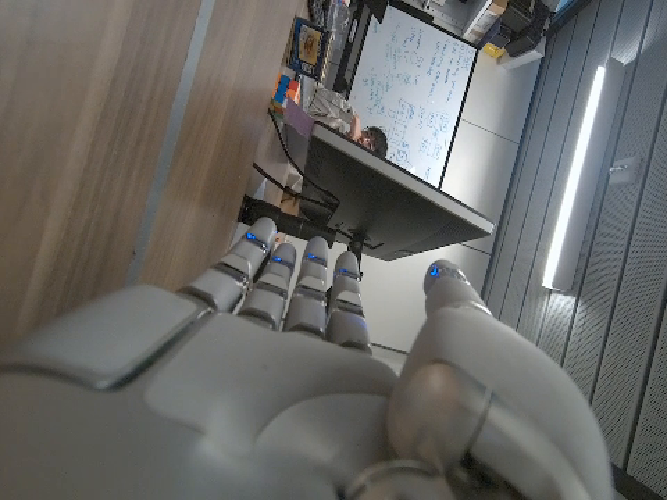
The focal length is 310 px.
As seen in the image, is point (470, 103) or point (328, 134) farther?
point (470, 103)

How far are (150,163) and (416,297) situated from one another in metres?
2.217

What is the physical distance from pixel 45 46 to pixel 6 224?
67 millimetres

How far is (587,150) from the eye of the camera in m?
1.541

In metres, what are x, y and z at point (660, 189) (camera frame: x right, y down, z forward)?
(1.457, -0.250, 1.222)

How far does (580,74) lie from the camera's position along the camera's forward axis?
1.876 metres

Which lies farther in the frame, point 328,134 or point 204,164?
point 328,134

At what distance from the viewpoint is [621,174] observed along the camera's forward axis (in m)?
1.420

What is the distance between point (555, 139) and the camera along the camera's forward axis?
1.960 meters

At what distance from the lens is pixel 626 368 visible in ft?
3.867

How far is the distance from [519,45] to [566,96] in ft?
1.586

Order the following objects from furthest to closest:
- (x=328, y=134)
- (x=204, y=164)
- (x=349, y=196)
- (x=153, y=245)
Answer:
(x=349, y=196) > (x=328, y=134) > (x=204, y=164) > (x=153, y=245)

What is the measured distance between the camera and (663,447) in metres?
0.993

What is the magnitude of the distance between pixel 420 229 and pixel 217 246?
394 millimetres

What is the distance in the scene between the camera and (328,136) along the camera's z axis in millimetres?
506

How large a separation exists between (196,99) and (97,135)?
11.0cm

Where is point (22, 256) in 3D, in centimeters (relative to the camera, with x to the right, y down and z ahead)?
(-13.5, 0.3, 15.1)

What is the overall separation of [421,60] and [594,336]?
1.765m

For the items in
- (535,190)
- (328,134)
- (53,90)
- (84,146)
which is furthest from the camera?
(535,190)

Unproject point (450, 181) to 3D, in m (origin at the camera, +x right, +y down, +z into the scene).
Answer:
(0.920, -0.493, 2.312)

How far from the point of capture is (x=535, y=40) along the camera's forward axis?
200.6cm

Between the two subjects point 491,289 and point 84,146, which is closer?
point 84,146

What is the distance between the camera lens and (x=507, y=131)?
91.09 inches
